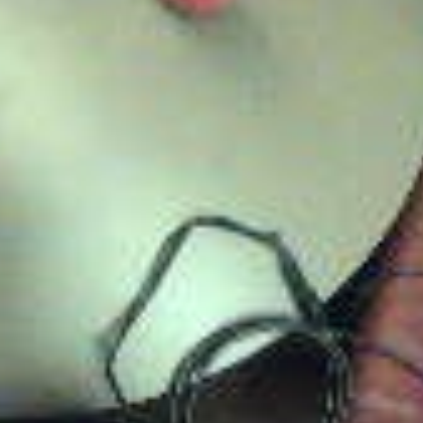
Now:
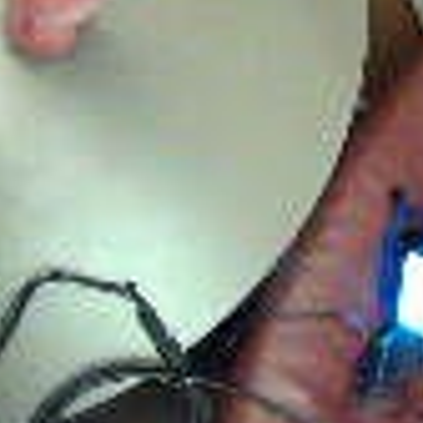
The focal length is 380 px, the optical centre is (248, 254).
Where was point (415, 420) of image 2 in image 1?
out of view
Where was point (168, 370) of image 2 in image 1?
[309, 322]
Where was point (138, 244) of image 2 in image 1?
[268, 202]
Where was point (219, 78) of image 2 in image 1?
[332, 49]
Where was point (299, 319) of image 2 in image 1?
[416, 278]
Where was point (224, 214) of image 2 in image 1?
[347, 173]
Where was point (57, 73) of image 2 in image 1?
[198, 33]
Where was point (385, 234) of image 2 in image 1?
out of view
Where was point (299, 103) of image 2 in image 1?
[397, 76]
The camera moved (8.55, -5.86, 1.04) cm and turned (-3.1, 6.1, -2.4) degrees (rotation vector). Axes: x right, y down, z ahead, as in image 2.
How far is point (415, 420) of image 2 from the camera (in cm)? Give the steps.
Match in image 1: out of view, so can't triangulate
Estimated depth ~ 52.0 cm
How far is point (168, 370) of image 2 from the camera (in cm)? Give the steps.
Match in image 1: (309, 322)
Lens distortion: small
With the camera's turn undone = (309, 322) rotated by (3.1, -6.1, 2.4) degrees = (265, 302)
Disparity in x = 265 - 168 = 97 px
Pixels from centre = 265 - 248 = 17 px
Depth = (focal length * move right - pixels from centre * move ahead) / disparity = (380 * 8.55 - 17 * 1.04) / 97 = (3249 - 17.68) / 97 = 3231.32 / 97 = 33.3 cm
